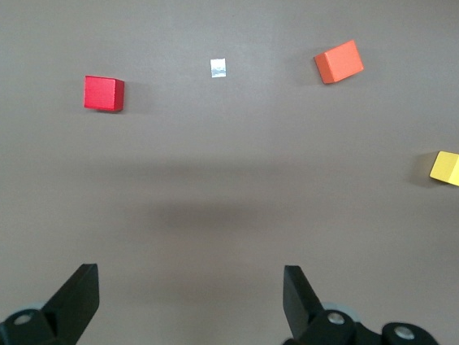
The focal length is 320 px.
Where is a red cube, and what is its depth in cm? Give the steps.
Position in the image: (103, 93)
Opposite edges: (84, 93), (124, 95)
Apparent size = √((124 - 84)² + (95 - 93)²) = 40 px
Real size ≈ 6.2 cm
Depth = focal length × real size / apparent size = 320 × 6.2 / 40 = 49.6 cm
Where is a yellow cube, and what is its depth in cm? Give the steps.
Position in the image: (450, 169)
Opposite edges: (448, 183), (456, 154)
Apparent size = √((456 - 448)² + (183 - 154)²) = 30 px
Real size ≈ 5.1 cm
Depth = focal length × real size / apparent size = 320 × 5.1 / 30 = 54.4 cm
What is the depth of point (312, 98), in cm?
53.9
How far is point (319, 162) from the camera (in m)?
0.557
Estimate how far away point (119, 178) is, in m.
0.555
